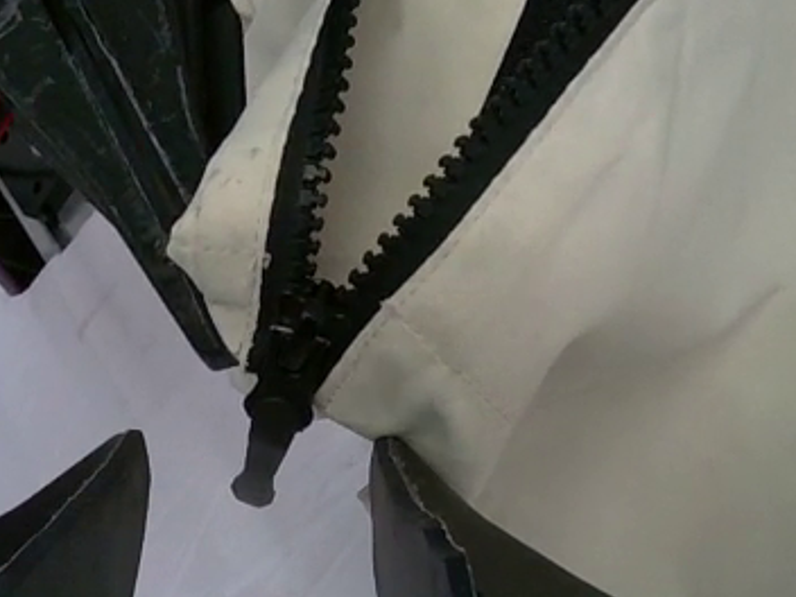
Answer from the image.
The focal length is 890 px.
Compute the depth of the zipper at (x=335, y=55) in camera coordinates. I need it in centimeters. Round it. About 14cm.
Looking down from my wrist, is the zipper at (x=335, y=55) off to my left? Nope.
